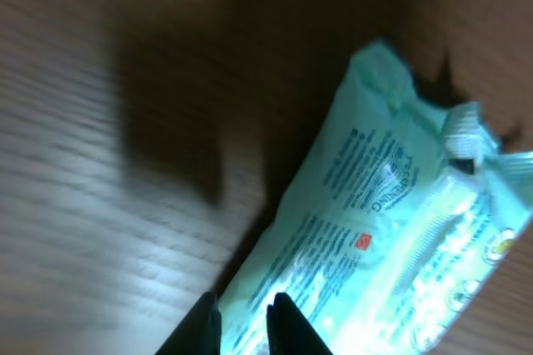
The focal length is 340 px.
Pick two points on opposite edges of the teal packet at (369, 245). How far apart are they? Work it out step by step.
Physical size: about 7.2 cm
Endpoints: (282, 198), (469, 300)
Size in the image = sqrt((469 - 282)^2 + (300 - 198)^2) = 213 px
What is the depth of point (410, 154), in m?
0.098
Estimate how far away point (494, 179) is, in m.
0.105
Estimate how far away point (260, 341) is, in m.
0.121
